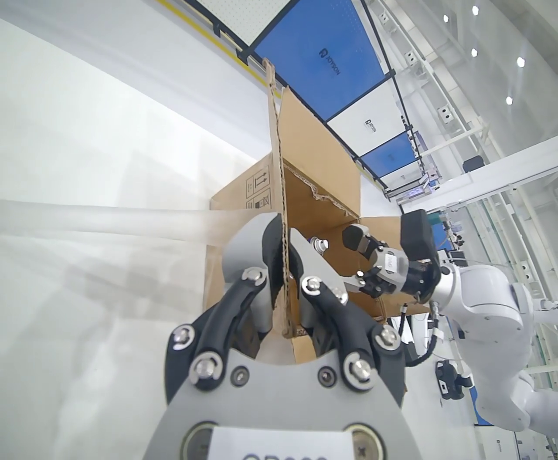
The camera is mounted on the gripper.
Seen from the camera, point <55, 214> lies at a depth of 21.5 centimeters.
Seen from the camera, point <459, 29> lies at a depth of 476.7 centimeters.
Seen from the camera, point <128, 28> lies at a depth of 108.1 centimeters.
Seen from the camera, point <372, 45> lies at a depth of 205.9 centimeters.
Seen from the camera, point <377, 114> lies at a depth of 298.4 centimeters.
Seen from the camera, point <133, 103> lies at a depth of 32.2 centimeters.
